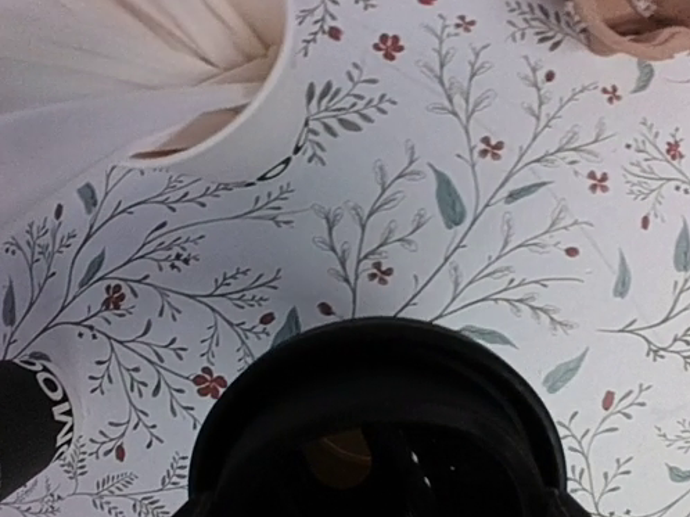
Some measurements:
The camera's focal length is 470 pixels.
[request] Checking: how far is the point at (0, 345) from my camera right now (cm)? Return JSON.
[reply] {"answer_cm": 26.0}
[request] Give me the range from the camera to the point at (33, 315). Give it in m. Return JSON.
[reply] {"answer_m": 0.257}
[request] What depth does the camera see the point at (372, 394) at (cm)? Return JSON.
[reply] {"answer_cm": 8.5}
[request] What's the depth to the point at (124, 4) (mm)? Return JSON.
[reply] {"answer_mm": 119}
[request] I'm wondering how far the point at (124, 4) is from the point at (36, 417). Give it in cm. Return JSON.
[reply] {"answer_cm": 20.4}
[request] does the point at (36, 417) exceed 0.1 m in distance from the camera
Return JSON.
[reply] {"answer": true}
